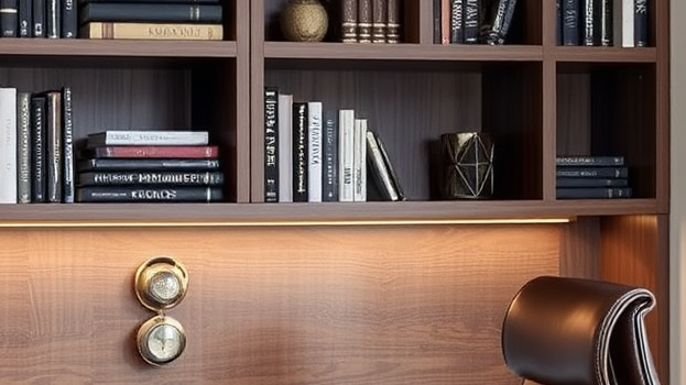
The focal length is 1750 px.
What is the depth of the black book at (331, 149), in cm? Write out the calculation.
Opposite edges: (330, 108), (330, 200)
Real size ≈ 18.3 cm
Size in the image = 200 - 108 = 92 px
Depth = focal length × real size / size in the image = 1750 × 18.3 / 92 = 348.1 cm
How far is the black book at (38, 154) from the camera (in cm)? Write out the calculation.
Opposite edges: (38, 93), (39, 203)
Real size ≈ 20.7 cm
Size in the image = √((39 - 38)² + (203 - 93)²) = 110 px
Depth = focal length × real size / size in the image = 1750 × 20.7 / 110 = 329.3 cm
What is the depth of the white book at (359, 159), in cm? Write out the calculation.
Opposite edges: (360, 118), (359, 202)
Real size ≈ 16.8 cm
Size in the image = √((360 - 359)² + (202 - 118)²) = 84 px
Depth = focal length × real size / size in the image = 1750 × 16.8 / 84 = 350.0 cm
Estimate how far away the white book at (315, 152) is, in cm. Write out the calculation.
Opposite edges: (315, 101), (314, 202)
Real size ≈ 19.9 cm
Size in the image = √((315 - 314)² + (202 - 101)²) = 101 px
Depth = focal length × real size / size in the image = 1750 × 19.9 / 101 = 344.8 cm
